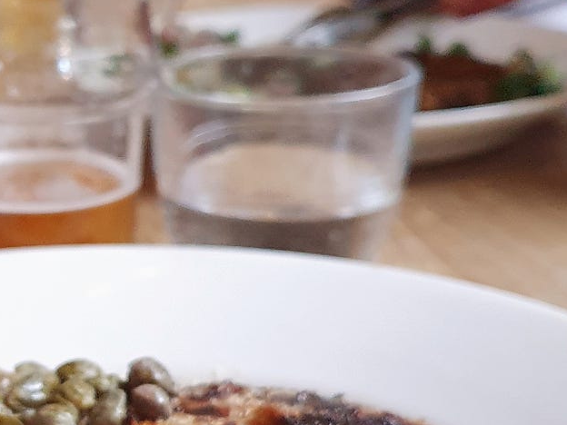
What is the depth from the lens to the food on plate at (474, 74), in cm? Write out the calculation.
Edges: (419, 94), (560, 81)
Actual span across the line of sight: about 6.0 cm
Apparent span = sqrt((560 - 419)^2 + (94 - 81)^2) = 142 px
Focal length: about 1340 px
Depth = focal length * actual span / apparent span = 1340 * 6.0 / 142 = 56.6 cm
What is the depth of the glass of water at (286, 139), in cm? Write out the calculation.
Edges: (153, 150), (409, 150)
Actual span across the line of sight: about 8.0 cm
Apparent span = 409 - 153 = 256 px
Depth = focal length * actual span / apparent span = 1340 * 8.0 / 256 = 41.9 cm
